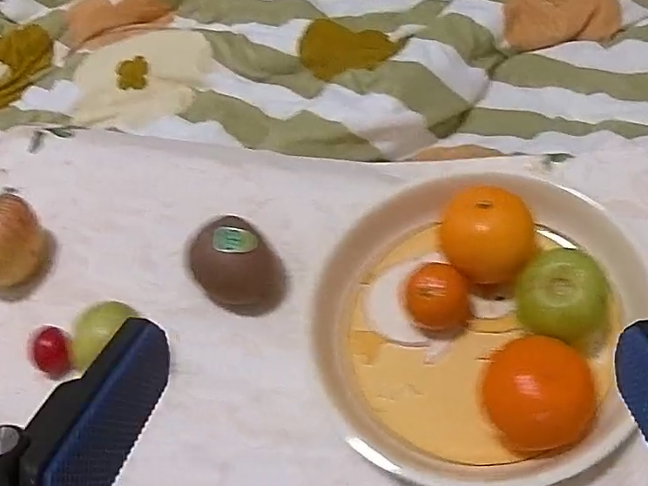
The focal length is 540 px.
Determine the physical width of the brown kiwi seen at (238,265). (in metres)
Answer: about 0.068 m
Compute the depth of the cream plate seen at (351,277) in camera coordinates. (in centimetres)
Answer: about 31.6 cm
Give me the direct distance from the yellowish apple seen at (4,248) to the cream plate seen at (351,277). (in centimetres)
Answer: about 26.0 cm
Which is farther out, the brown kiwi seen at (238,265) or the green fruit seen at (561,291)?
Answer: the brown kiwi
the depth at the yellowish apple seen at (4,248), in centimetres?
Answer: about 31.7 cm
